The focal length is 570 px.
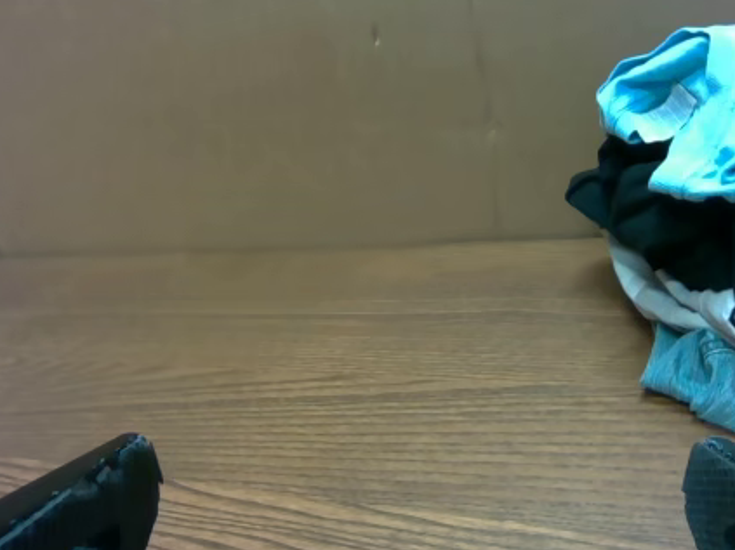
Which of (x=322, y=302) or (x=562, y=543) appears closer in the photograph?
(x=562, y=543)

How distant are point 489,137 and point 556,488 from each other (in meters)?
0.376

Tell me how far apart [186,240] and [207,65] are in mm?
254

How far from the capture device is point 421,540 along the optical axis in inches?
12.00

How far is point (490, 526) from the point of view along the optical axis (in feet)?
0.987

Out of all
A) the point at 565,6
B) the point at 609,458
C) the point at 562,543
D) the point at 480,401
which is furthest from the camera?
the point at 565,6

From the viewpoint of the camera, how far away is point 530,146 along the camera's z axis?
1.863 feet

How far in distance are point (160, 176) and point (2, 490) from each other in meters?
0.439

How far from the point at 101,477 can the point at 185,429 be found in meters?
0.382

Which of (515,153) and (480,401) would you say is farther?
(515,153)

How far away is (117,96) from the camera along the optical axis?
2.349 ft

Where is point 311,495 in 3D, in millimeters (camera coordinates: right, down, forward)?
(-33, 135, 352)

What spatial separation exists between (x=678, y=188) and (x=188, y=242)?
66.0 cm

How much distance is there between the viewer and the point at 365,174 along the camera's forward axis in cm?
65.2

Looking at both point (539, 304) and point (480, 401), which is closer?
point (480, 401)

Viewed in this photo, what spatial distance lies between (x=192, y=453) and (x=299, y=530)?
120mm

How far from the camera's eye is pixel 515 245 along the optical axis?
2.027ft

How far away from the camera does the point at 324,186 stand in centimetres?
67.9

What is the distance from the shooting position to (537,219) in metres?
0.609

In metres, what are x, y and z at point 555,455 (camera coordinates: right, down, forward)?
(0.114, 0.109, 0.334)

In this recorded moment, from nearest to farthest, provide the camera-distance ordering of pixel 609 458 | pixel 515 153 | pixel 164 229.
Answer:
1. pixel 609 458
2. pixel 515 153
3. pixel 164 229

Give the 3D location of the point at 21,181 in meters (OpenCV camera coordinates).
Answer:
(-0.497, -0.137, 0.858)

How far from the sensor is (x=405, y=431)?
1.260 feet
